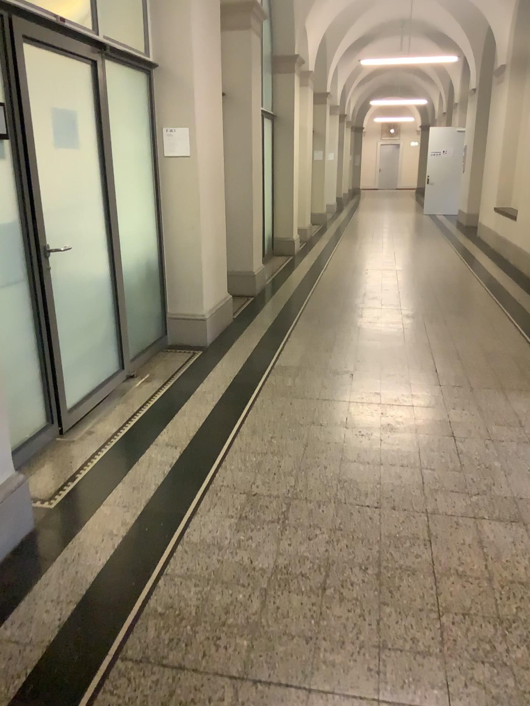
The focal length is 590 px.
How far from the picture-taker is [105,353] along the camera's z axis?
395 cm

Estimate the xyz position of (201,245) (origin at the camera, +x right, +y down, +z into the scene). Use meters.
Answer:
(-0.50, -0.81, 4.76)

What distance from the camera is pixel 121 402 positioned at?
12.6ft

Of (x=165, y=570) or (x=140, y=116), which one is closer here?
(x=165, y=570)

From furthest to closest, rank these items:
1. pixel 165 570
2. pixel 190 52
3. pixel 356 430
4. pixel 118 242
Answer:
pixel 190 52, pixel 118 242, pixel 356 430, pixel 165 570

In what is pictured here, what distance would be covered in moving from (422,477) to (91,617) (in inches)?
64.9

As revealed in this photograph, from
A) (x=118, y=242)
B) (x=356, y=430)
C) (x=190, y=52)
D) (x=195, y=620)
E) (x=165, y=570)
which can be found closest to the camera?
(x=195, y=620)

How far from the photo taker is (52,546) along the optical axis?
93.5 inches

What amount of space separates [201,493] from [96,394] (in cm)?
135

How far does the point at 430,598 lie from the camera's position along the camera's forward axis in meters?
2.09

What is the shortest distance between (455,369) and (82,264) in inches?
108

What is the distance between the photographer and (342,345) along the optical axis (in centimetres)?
493

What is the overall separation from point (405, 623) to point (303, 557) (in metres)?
0.47

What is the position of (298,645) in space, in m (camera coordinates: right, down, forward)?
(0.11, 0.97, 1.89)

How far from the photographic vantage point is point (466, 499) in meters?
2.69

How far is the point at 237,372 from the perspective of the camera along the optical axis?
4.34m

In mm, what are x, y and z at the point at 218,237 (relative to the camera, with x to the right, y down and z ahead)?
(-388, -917, 4988)

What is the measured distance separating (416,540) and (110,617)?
4.01 ft

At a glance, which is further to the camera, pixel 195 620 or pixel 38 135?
pixel 38 135

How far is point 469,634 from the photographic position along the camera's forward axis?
1.93 metres

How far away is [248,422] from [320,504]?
976mm

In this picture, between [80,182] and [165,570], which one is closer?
[165,570]

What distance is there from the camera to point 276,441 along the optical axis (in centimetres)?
329
